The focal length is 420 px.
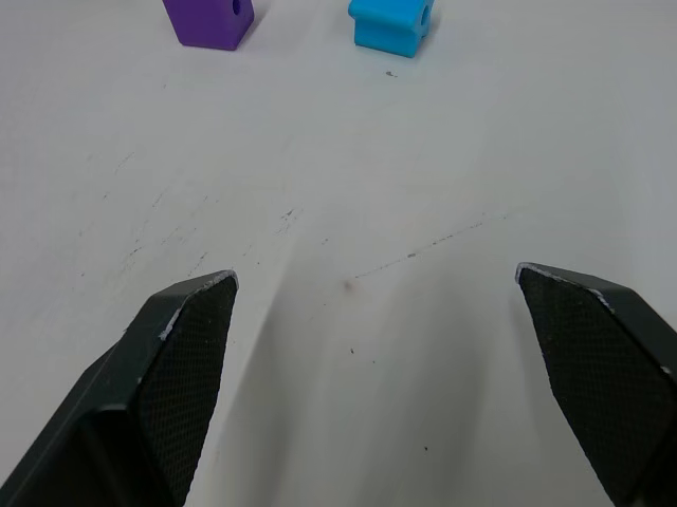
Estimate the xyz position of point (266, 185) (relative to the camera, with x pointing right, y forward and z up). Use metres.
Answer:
(-0.026, 0.151, 0.024)

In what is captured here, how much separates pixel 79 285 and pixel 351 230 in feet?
0.30

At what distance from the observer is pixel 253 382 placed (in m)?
0.11

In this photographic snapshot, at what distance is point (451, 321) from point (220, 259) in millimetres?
75

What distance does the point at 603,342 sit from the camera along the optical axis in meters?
0.07

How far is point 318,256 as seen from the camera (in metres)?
0.13

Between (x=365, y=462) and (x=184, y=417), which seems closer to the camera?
(x=184, y=417)

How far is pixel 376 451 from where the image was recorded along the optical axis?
10.4cm

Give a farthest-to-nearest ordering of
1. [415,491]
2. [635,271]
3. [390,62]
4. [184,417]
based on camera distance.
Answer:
[390,62] > [635,271] > [415,491] > [184,417]

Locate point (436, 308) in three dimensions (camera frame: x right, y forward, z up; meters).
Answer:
(0.029, 0.123, -0.017)

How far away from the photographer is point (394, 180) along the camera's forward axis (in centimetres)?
14.9

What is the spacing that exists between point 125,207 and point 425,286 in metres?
0.11

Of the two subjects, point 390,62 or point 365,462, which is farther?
point 390,62

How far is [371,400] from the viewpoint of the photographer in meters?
0.11

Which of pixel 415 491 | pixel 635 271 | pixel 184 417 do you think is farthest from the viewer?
pixel 635 271

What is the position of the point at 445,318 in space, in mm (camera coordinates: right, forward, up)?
(31, 121, -20)

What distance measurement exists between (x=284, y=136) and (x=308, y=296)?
7.0 cm

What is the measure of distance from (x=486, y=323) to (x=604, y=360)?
49 mm

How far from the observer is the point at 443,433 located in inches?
4.13

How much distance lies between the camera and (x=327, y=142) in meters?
0.16

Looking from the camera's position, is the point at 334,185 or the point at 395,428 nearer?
the point at 395,428

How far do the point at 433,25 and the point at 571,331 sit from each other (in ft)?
0.55

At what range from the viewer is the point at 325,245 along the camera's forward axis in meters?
0.14
